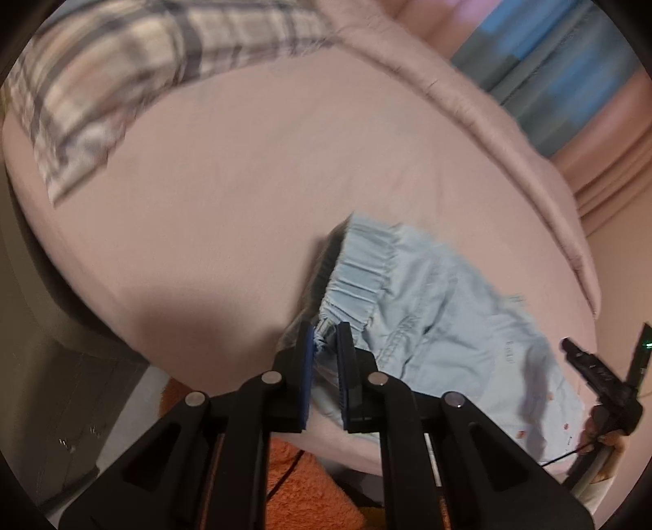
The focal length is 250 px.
1. Give me the depth of the point at (241, 199). Measure in cm. Tell me briefly.
19.6 centimetres from the camera.
2. From the camera, how far is the pants located at (428, 326) (cm)? Answer in a sentence.
The camera is 19.6 centimetres from the pants located at (428, 326).
3. Is the separation between the point at (428, 342) and the camera under 30 centimetres?
yes
4. What's the range from the camera to the point at (261, 334) (cm)? Tell me briefly.
About 15.9 centimetres.
5. What's the depth of the point at (182, 204) in this frame (cm)? Tell me briefly.
Around 17.4 centimetres.
